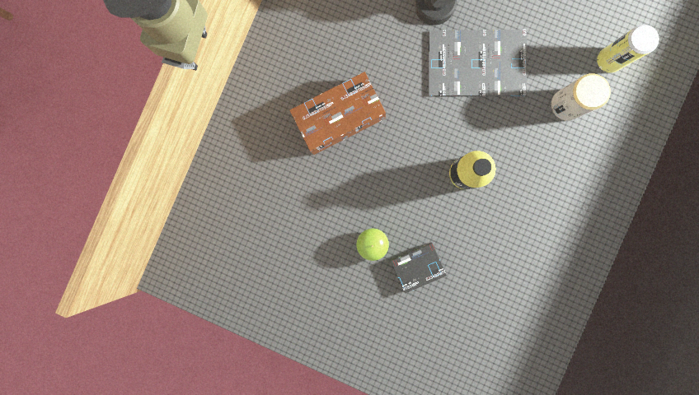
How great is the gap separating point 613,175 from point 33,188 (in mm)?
1849

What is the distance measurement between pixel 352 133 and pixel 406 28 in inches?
9.88

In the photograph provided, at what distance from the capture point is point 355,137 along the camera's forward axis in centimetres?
104.1

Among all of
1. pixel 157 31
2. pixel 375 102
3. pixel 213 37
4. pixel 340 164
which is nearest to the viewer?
pixel 157 31

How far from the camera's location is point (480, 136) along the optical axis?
1.027 metres

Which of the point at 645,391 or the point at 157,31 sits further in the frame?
the point at 645,391

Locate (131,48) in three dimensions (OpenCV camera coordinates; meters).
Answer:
(-0.781, -0.533, 1.783)

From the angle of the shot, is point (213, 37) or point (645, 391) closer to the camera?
point (213, 37)

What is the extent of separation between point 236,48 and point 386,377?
2.460 feet

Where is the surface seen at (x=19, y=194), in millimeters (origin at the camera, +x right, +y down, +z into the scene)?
(-1191, -10, 1796)

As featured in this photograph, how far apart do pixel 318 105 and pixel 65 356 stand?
4.757ft

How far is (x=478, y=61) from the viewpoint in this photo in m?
1.021

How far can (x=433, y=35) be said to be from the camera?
102.7cm

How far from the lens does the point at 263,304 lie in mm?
1045

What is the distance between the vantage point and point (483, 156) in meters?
0.893

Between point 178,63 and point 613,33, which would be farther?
point 613,33

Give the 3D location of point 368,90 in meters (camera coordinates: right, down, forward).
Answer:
(0.038, -0.209, 0.976)

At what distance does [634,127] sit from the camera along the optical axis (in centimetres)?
101.1

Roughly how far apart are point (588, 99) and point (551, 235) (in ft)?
0.923

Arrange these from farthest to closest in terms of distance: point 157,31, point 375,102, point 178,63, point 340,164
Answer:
point 340,164
point 375,102
point 178,63
point 157,31

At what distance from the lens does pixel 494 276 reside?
1021 mm

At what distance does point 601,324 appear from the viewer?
1392 mm

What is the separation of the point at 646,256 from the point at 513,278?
540 millimetres
